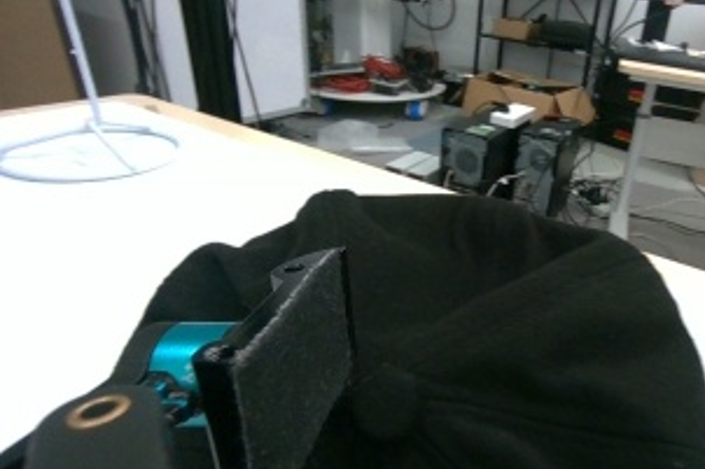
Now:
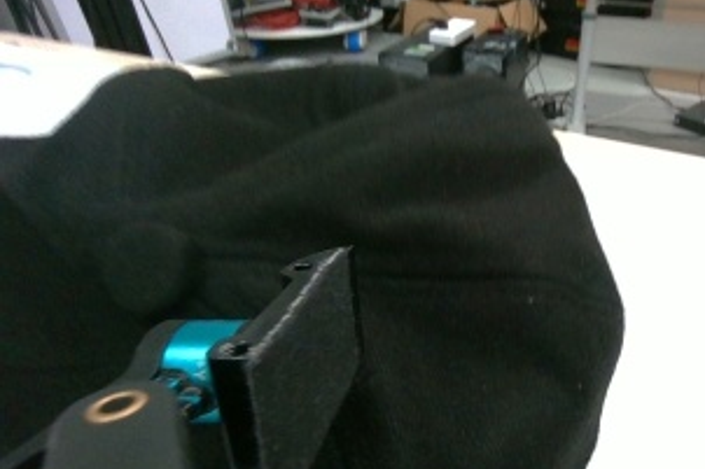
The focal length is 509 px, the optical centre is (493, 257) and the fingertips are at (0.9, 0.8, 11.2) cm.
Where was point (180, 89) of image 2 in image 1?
[354, 212]
